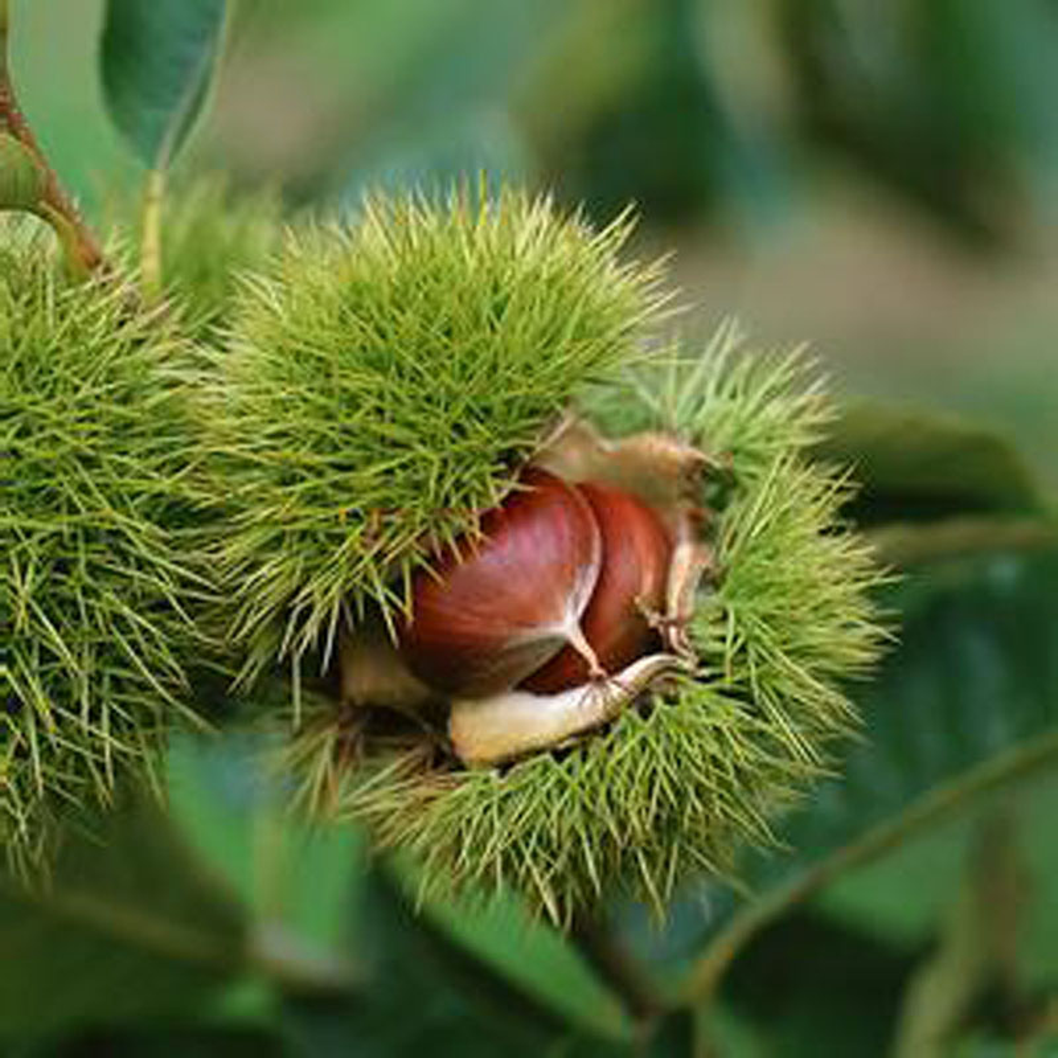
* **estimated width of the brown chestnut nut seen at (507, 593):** 2.8 cm
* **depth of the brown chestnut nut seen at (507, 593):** 38.5 cm
